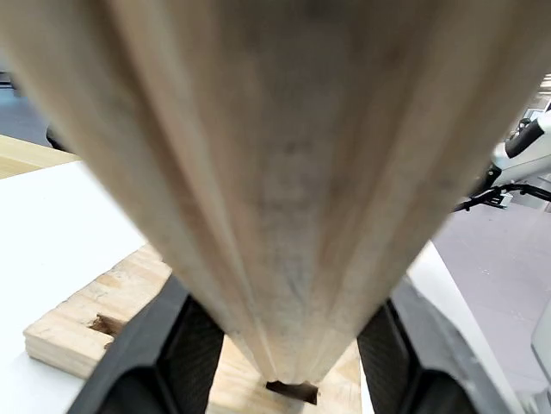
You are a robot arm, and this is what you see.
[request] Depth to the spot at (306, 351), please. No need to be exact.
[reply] 80 mm.
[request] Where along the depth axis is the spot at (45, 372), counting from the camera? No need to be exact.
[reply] 181 mm.
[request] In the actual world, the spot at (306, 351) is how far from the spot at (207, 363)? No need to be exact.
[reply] 29 mm.
